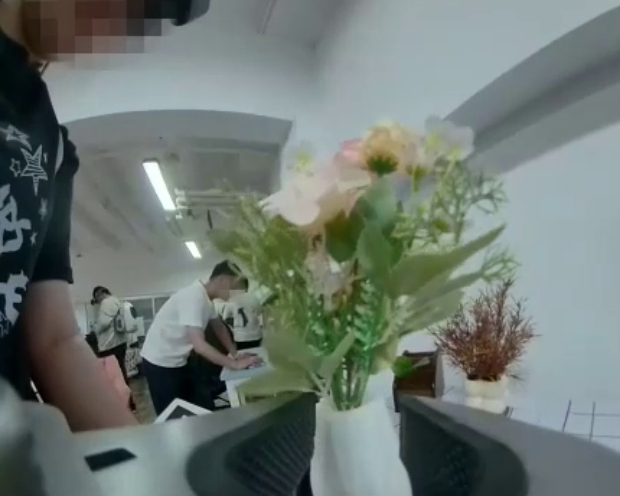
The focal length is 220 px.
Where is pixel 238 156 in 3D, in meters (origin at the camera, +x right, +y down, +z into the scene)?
(-0.936, -1.185, 2.809)

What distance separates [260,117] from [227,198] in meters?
2.20

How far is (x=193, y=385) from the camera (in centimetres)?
136.4

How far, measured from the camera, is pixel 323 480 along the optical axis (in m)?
0.09

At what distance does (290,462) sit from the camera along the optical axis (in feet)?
0.23

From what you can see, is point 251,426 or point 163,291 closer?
point 251,426

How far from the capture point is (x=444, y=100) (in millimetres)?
476

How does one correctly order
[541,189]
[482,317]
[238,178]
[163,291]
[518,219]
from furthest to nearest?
[163,291] > [238,178] > [518,219] > [541,189] > [482,317]

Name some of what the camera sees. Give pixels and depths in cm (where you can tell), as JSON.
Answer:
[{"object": "flowers", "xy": [355, 251]}, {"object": "vase", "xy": [358, 473], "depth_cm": 9.1}]

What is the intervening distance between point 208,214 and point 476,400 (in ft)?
13.04

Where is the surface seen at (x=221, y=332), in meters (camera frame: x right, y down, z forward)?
(-0.689, 0.609, 1.553)

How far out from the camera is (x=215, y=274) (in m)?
1.49

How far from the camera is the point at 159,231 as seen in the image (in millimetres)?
4288

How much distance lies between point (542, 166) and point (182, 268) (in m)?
5.88

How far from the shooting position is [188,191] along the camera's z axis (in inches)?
120.48

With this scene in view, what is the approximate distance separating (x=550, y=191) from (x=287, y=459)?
67.6cm

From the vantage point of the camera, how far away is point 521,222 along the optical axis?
15.78 inches

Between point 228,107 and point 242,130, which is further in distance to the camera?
point 242,130
